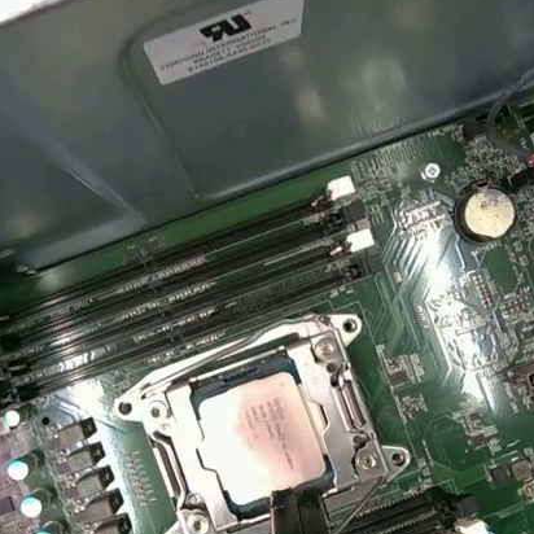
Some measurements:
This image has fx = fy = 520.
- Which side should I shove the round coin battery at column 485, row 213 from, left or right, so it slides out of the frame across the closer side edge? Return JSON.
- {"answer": "left"}
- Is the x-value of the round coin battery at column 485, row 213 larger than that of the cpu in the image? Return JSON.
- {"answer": "yes"}
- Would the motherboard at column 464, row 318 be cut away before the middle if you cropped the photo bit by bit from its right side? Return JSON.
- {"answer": "yes"}
